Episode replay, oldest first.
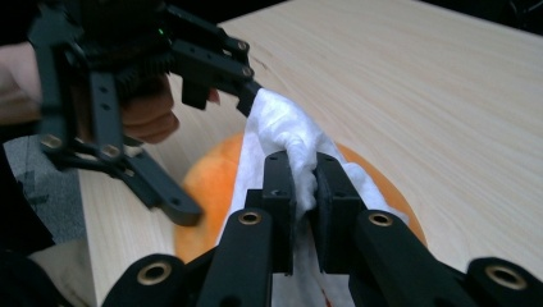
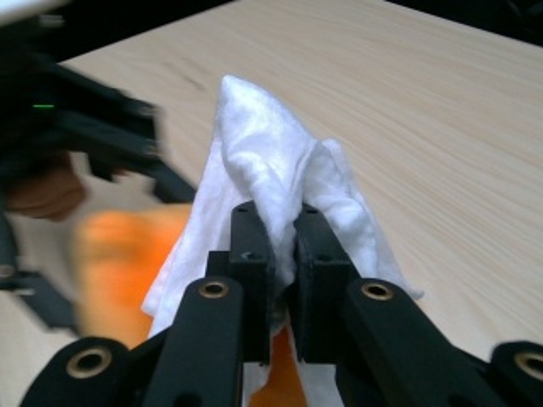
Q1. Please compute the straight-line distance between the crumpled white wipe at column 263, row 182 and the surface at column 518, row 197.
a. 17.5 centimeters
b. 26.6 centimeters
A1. b. 26.6 centimeters

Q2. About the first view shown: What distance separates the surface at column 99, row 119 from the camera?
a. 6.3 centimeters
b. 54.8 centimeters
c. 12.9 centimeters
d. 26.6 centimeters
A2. c. 12.9 centimeters

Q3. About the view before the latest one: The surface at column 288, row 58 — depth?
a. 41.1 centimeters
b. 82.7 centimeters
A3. a. 41.1 centimeters

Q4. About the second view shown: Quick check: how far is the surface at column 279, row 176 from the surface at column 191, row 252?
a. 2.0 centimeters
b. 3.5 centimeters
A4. b. 3.5 centimeters

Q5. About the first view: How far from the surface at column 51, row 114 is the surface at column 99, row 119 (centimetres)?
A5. 2.0 centimeters

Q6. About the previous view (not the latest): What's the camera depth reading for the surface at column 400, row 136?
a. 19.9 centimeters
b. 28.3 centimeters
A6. b. 28.3 centimeters

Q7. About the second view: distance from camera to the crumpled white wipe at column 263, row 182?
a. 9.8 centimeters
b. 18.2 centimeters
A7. a. 9.8 centimeters

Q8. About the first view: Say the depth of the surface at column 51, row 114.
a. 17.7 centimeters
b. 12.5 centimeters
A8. b. 12.5 centimeters

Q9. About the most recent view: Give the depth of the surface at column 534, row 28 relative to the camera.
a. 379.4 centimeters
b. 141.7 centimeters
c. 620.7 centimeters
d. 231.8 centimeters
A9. b. 141.7 centimeters

